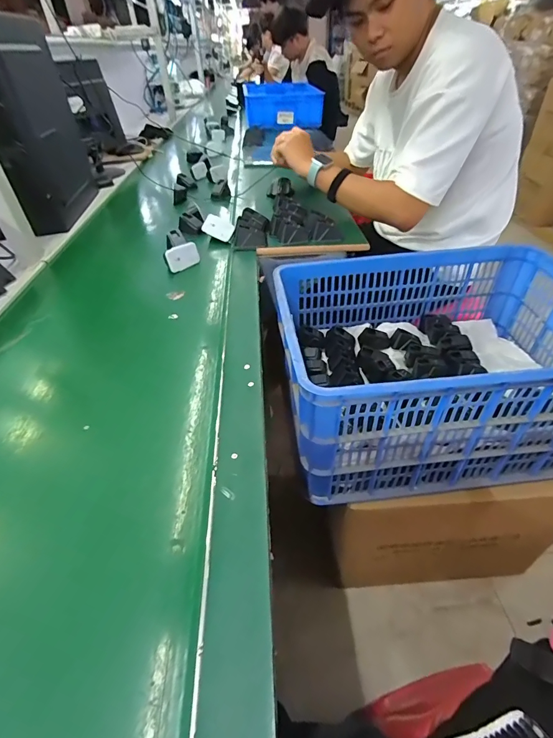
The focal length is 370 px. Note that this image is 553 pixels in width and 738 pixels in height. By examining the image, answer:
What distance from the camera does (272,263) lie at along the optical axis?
2.624 feet

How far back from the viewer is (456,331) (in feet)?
2.693

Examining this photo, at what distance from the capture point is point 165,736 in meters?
0.238

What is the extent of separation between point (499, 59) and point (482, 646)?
1217 mm

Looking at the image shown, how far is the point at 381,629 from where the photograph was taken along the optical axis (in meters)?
0.831

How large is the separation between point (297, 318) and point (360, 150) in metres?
0.630

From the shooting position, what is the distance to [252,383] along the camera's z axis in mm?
475

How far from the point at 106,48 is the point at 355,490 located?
8.714 feet

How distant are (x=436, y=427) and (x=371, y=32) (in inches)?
32.13

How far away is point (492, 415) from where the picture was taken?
582mm

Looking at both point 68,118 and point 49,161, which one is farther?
point 68,118

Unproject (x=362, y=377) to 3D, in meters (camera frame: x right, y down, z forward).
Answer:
(0.175, 0.017, 0.747)

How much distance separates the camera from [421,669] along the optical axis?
76.1 centimetres

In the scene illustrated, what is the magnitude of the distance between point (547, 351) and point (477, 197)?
0.394m

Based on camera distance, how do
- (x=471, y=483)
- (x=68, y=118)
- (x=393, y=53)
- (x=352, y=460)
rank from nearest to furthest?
(x=352, y=460) → (x=471, y=483) → (x=393, y=53) → (x=68, y=118)

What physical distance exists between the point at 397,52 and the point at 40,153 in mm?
823

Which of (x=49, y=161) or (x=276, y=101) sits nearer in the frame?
(x=49, y=161)

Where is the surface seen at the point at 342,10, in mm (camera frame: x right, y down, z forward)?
(136, -742, 764)

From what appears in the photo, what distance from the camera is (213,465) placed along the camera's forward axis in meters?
0.393

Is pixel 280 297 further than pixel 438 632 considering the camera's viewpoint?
No

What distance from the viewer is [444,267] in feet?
2.744

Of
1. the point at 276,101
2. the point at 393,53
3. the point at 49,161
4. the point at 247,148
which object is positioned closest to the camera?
the point at 393,53

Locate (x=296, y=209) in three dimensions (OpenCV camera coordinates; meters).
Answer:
(0.046, -0.378, 0.874)
